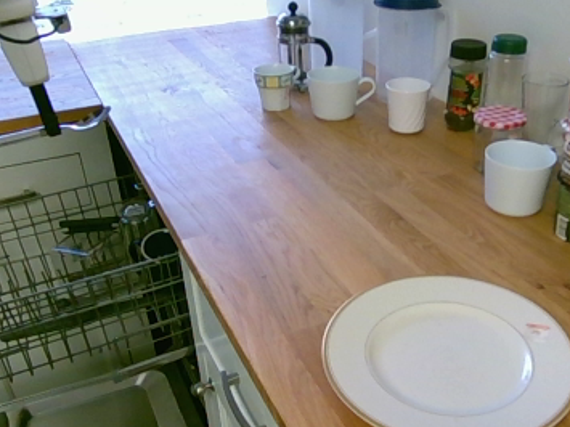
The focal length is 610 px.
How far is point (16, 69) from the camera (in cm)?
77.8
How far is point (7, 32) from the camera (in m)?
0.76
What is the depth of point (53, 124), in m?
0.91
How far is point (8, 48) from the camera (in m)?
0.77
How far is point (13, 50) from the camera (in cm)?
76.9
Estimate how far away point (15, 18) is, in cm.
76.4
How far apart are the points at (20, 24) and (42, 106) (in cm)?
14.4
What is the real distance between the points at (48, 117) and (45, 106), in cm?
1.8
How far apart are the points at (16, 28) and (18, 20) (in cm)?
1.5
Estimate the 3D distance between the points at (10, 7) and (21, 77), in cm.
8.4
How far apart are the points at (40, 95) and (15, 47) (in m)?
0.12
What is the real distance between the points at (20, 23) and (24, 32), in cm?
1.4
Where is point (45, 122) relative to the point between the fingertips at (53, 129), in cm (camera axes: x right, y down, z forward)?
-0.2, -0.6, -2.0
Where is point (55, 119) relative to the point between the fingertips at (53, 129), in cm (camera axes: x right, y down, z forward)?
1.0, -1.1, -1.6
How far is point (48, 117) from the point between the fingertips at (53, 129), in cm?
2.6
